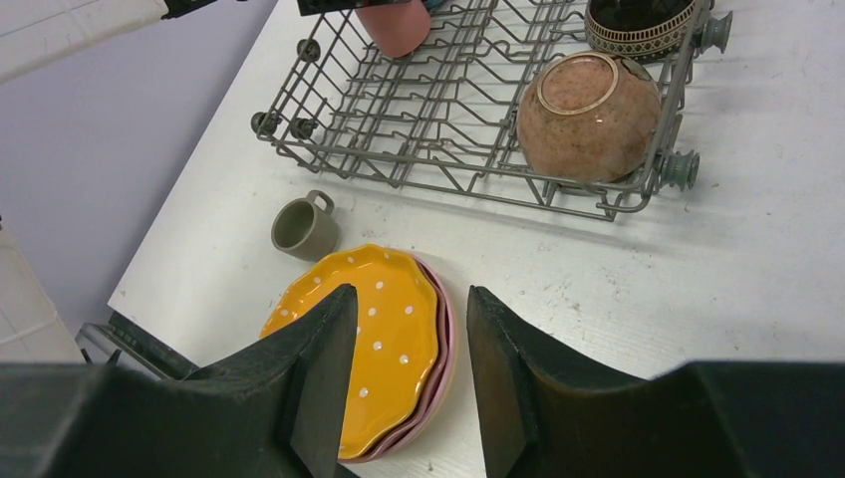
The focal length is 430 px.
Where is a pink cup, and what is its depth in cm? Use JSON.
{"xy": [397, 24], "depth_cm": 54.8}
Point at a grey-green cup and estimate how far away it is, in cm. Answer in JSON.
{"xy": [291, 236], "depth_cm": 52.2}
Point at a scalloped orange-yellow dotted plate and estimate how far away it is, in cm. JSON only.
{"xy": [395, 358], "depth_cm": 36.6}
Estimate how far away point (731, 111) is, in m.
0.37
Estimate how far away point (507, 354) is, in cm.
8.6
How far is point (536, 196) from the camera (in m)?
0.41
